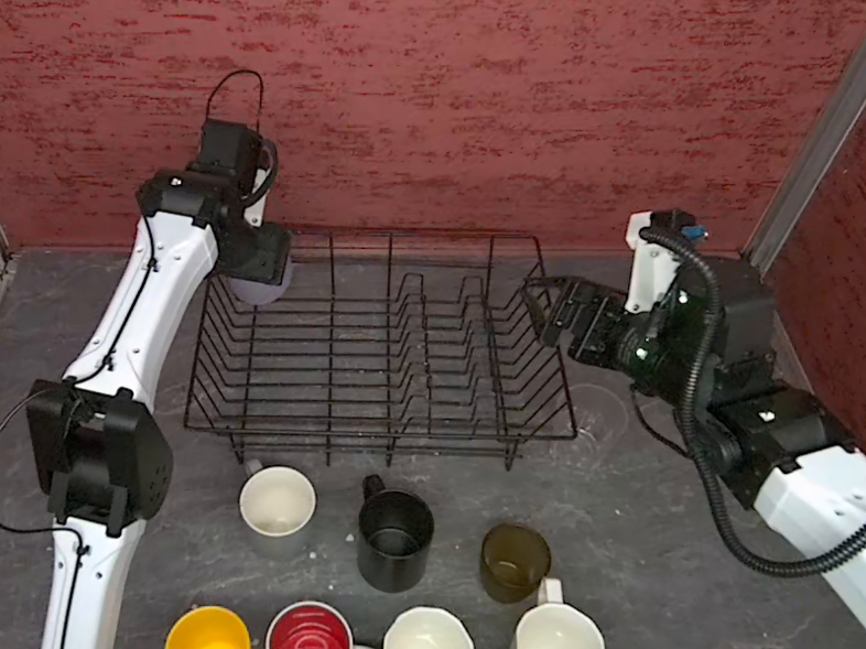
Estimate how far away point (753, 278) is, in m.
0.576
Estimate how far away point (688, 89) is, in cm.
105.3
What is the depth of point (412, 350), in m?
1.036
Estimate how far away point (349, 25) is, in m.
0.973
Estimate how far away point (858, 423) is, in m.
1.047
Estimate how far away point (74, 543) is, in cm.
64.4
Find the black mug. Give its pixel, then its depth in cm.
(394, 528), 91.3 cm
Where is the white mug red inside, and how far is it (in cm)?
(312, 648), 85.6 cm
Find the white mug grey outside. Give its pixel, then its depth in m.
(273, 499), 0.909 m
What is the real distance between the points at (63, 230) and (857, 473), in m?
1.100
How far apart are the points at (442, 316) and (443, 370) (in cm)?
9.3
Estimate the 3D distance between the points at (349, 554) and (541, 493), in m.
0.255
